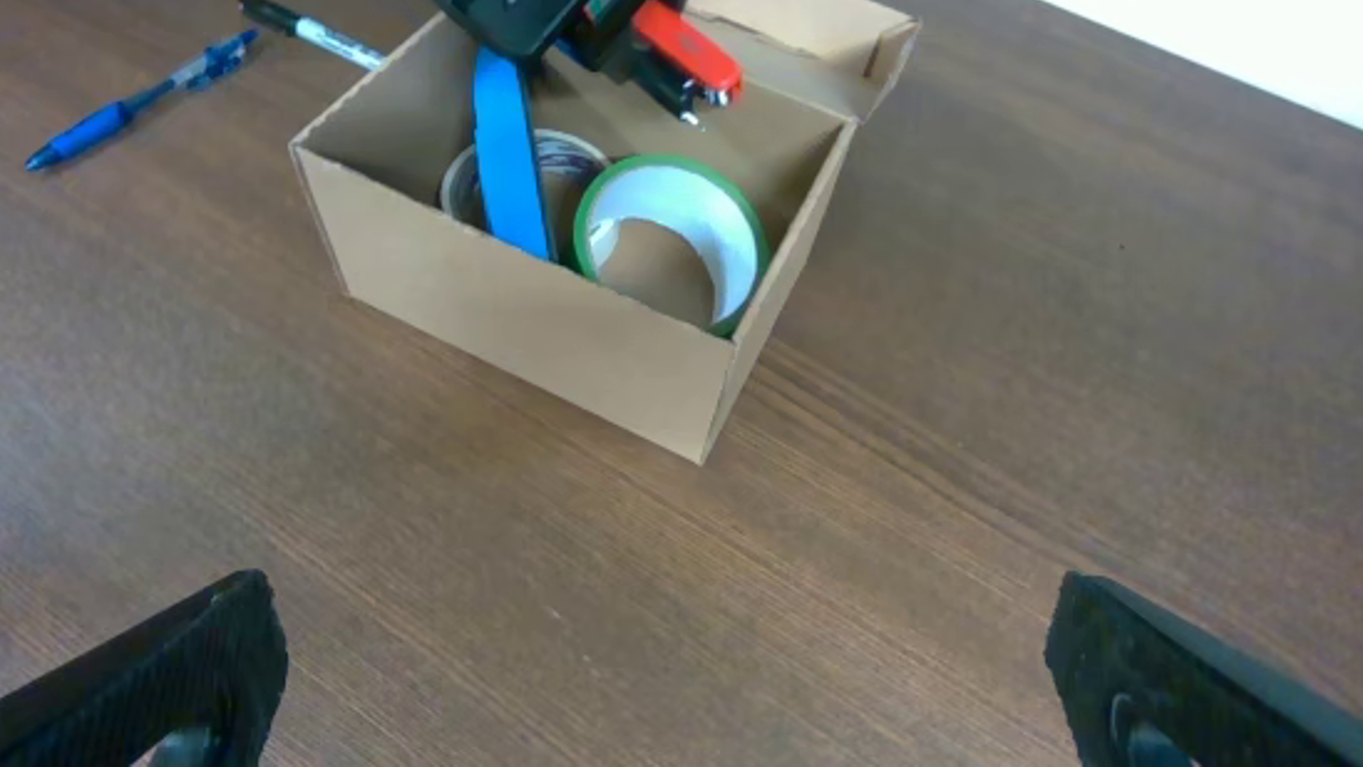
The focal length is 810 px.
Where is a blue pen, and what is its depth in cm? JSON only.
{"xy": [219, 60], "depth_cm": 47.0}
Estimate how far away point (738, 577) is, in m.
0.34
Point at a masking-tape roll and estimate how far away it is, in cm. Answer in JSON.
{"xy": [666, 192], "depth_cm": 37.8}
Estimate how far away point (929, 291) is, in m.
0.43
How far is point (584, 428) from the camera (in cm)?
36.7
